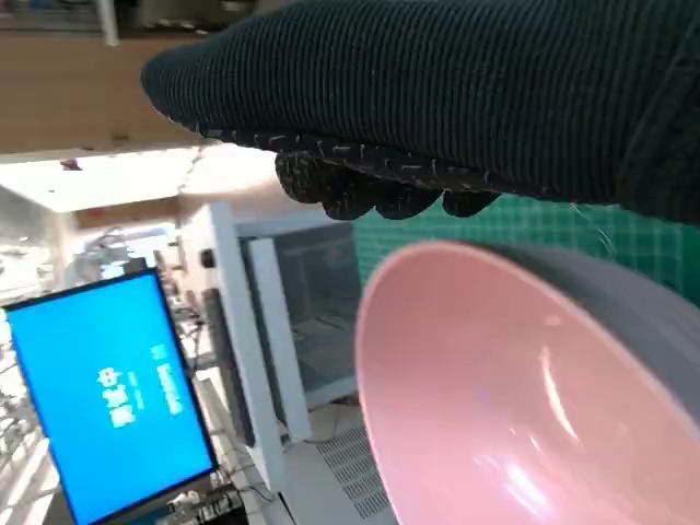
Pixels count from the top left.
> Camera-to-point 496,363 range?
About 18.4 cm
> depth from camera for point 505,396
About 18.9 cm
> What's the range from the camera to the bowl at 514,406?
About 18.9 cm
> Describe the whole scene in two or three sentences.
A bowl, pink inside and grey outside, sits in the foreground beneath a black ribbed finger or glove, near a green surface with a grid pattern. Behind it are a white boxy frame with a dark panel and a screen showing white text on bright blue. The background is a brightly lit, cluttered room, and the view appears turned on its side.
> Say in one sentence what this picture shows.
A dark ribbed gripper or glove is above a bowl with a glossy pink inside, with a bright blue screen and a cluttered room behind.
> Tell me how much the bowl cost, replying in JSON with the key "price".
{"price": "can't tell from the photo"}
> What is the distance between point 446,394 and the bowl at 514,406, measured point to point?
About 2.9 cm
